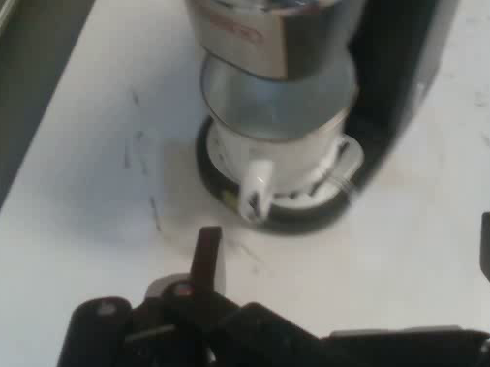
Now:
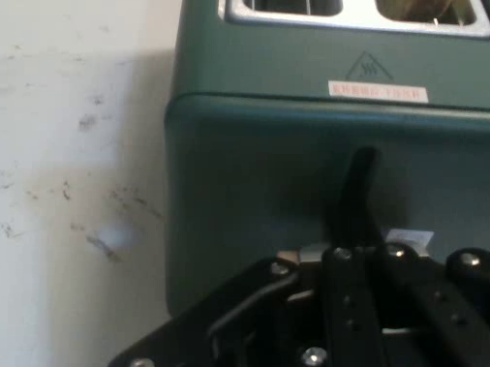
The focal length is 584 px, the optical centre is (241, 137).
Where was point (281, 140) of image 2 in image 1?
out of view
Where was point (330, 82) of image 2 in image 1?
out of view
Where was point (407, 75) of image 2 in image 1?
out of view
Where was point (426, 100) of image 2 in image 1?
out of view
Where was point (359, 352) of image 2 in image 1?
on the gripper
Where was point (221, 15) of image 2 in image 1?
out of view
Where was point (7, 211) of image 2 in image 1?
[485, 126]
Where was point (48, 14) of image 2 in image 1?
out of view
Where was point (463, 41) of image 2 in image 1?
out of view
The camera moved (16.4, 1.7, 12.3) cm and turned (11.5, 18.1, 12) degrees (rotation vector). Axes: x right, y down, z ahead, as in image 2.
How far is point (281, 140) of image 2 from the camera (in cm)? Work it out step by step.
Same point in image 1: out of view, so can't triangulate
Depth by eye ≈ 17.5 cm
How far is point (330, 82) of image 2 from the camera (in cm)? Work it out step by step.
Same point in image 1: out of view, so can't triangulate
Depth by eye ≈ 17.7 cm
